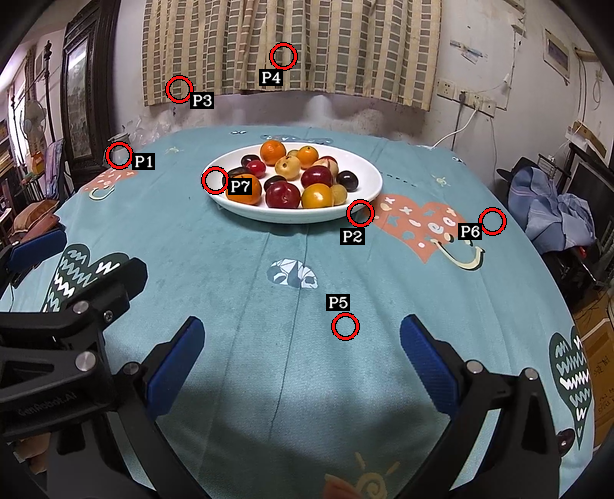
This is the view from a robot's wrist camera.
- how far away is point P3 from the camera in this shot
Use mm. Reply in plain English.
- That's 865 mm.
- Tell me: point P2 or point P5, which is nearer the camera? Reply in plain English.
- Pretty sure it's point P5.
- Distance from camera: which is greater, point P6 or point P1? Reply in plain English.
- Point P1 is farther.
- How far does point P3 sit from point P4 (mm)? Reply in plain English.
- Roughly 577 mm.
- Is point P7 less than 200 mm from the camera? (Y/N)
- N
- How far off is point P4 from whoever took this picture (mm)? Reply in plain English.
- Its depth is about 708 mm.
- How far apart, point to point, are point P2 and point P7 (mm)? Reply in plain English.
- I'd say 210 mm.
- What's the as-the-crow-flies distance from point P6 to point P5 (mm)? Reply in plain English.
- Close to 324 mm.
